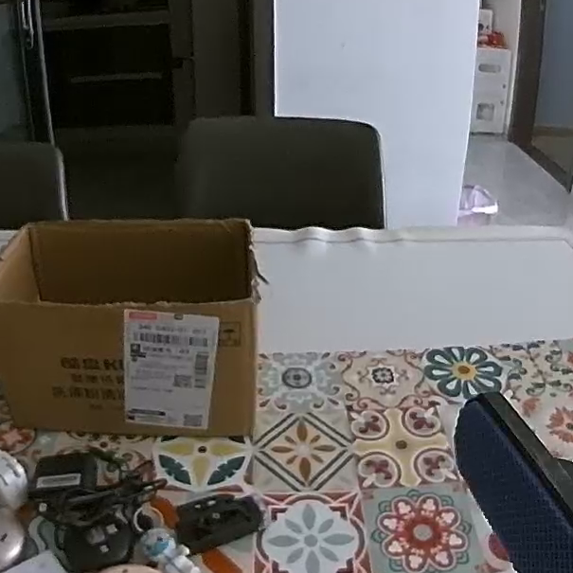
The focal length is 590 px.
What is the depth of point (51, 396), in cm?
50.0
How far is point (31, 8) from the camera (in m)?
1.648
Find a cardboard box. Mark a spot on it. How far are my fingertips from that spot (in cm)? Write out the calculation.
Where the fingertips would meet: pixel (217, 391), depth ≈ 12.9 cm
Cardboard box: pixel (70, 384), depth ≈ 49.2 cm
Forward = object depth − fingertip depth = 49.2 − 12.9 = 36.3 cm
Right of the fingertips ≈ -12.6 cm
Down from the fingertips ≈ 9.8 cm
Distance = √(forward² + right² + down²) = √(36.3² + (-12.6)² + 9.8²) = 39.7 cm
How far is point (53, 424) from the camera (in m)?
0.518
